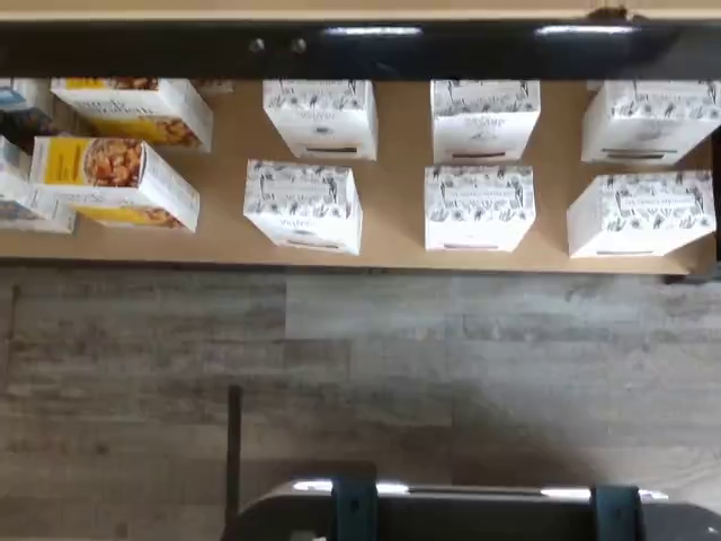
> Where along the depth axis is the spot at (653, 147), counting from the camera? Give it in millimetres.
About 862mm.
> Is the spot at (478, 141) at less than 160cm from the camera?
Yes.
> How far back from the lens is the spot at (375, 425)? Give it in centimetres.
About 97.3cm.
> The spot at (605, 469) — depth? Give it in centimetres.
About 94.0cm.
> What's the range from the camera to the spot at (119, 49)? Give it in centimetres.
About 34.5cm.
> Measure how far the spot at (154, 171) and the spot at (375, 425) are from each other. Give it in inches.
About 18.0in.
